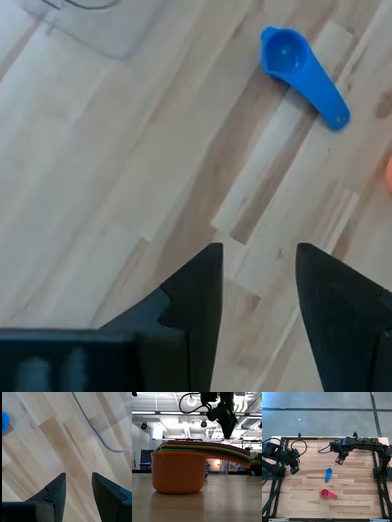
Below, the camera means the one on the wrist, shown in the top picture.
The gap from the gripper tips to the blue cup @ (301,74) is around 32.0 cm.
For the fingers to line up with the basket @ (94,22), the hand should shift 16.3 cm left.
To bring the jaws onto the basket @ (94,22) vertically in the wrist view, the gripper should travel 10.7 cm up.
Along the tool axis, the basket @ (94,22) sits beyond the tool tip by 33.1 cm.
